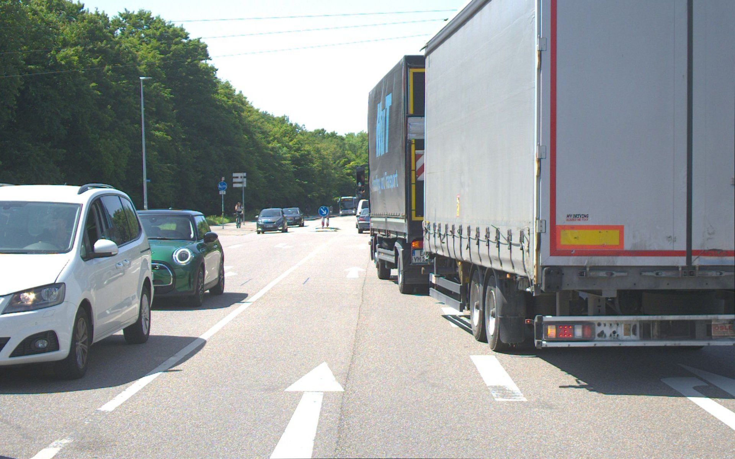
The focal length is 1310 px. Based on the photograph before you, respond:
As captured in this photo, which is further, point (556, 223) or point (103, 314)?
point (103, 314)

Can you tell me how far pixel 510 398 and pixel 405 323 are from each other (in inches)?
254

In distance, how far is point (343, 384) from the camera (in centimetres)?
1117

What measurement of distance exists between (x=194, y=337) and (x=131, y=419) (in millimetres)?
5696

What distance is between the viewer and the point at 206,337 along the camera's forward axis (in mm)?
15080

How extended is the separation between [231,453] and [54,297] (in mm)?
3459

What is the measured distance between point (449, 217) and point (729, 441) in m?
8.13

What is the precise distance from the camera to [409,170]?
19.7m

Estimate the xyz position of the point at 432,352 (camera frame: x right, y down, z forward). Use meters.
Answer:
(0.70, 1.32, 13.69)

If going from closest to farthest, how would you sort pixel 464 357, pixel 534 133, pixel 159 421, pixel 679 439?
pixel 679 439 → pixel 159 421 → pixel 534 133 → pixel 464 357

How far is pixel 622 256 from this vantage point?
10.2 meters

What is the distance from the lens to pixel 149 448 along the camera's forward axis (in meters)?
8.28

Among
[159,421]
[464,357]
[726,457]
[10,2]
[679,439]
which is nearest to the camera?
[726,457]

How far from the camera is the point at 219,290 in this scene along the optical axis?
2265 cm

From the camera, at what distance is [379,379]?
11581 millimetres

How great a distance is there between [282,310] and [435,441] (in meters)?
10.2

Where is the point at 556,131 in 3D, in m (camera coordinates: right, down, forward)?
(1.49, -0.72, 10.23)

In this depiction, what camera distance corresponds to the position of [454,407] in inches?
397

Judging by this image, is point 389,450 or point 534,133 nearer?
point 389,450

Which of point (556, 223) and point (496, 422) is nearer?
point (496, 422)

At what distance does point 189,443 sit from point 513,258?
447cm

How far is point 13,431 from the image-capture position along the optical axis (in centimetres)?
883

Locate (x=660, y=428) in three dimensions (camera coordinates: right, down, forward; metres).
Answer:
(2.12, 1.45, 9.43)
